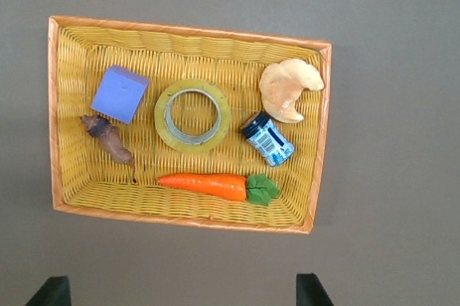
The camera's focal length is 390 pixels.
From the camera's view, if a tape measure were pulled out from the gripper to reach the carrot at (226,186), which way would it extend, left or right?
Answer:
right
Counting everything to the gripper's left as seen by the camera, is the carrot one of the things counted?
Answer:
no
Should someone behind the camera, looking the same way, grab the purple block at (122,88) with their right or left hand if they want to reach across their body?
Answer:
right
